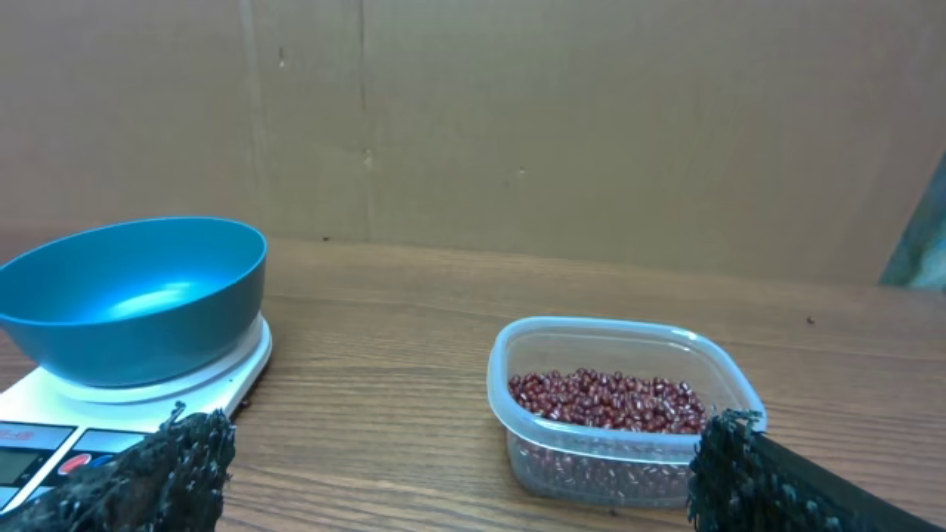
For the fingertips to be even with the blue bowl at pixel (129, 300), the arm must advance 26.9 cm.
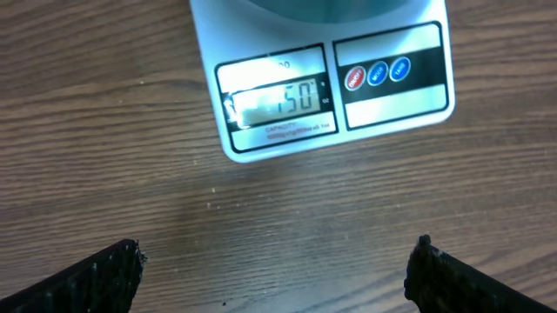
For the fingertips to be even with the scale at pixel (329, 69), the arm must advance 10.9 cm.
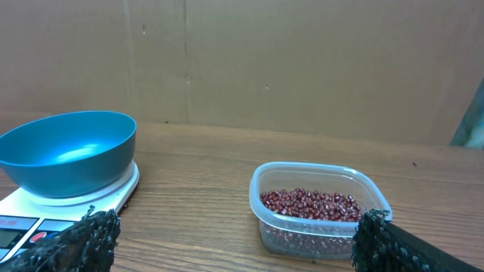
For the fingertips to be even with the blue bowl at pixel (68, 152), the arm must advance 27.1 cm.
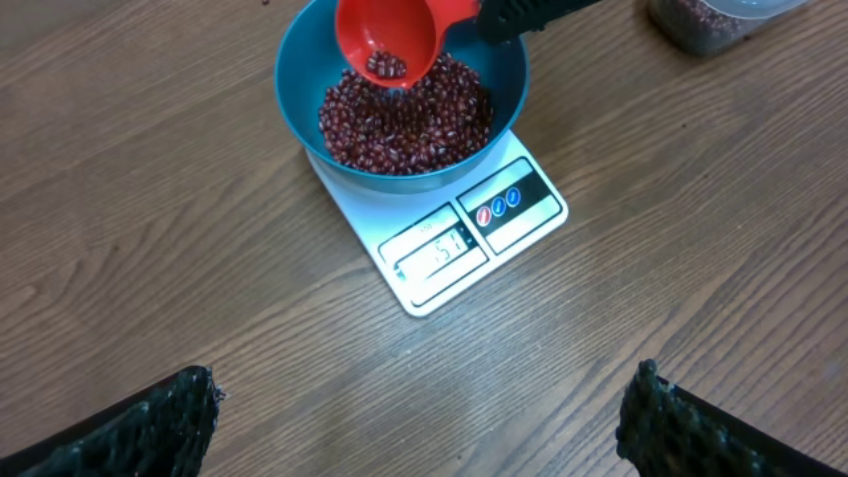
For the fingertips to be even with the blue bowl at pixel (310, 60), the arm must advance 26.9 cm.
